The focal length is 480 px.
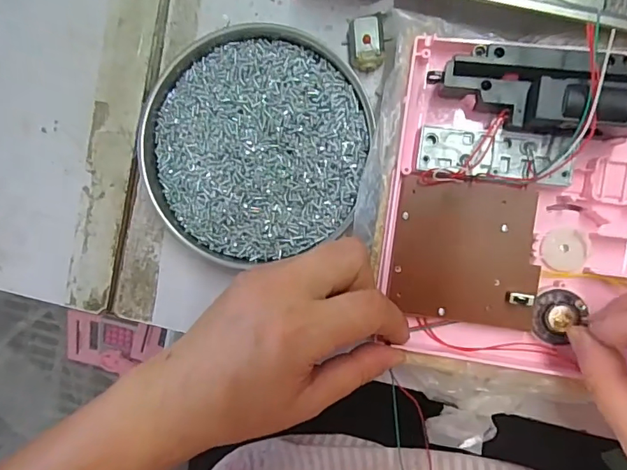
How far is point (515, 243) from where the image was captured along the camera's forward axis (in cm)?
24.9

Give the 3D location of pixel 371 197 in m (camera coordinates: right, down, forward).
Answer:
(0.031, -0.020, 0.260)

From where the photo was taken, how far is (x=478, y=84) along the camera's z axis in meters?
0.234

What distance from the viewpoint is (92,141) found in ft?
0.998

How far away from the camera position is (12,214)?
31.7 centimetres

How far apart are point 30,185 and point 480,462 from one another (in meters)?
0.348

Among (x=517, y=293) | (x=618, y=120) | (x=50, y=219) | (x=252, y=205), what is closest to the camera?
(x=618, y=120)

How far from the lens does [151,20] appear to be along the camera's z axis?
0.962 feet

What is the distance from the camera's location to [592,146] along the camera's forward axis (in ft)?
0.818

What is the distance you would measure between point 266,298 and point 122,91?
0.171 meters

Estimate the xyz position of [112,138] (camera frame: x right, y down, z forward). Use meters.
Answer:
(-0.126, -0.060, 0.302)

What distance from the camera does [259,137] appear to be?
0.285 meters

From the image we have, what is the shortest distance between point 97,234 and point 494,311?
0.242 metres

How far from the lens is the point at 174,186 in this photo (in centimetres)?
29.4

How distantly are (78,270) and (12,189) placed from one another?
2.73 inches

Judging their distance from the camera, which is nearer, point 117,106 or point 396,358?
point 396,358

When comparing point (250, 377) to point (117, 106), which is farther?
point (117, 106)

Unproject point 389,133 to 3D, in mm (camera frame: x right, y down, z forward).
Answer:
(41, -54, 258)

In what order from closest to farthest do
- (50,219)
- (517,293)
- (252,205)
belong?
(517,293), (252,205), (50,219)

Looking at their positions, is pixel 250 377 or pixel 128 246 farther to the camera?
pixel 128 246

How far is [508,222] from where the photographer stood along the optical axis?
0.249 meters

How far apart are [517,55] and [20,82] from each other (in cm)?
29.4

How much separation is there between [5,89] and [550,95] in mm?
315
